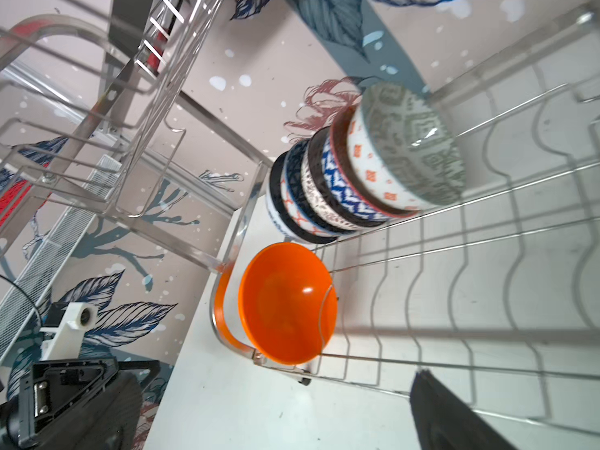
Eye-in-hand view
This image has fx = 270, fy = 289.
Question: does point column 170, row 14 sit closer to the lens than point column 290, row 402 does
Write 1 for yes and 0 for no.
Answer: 1

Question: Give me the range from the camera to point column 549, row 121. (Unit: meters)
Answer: 0.279

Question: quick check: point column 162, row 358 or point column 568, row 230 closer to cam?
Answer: point column 568, row 230

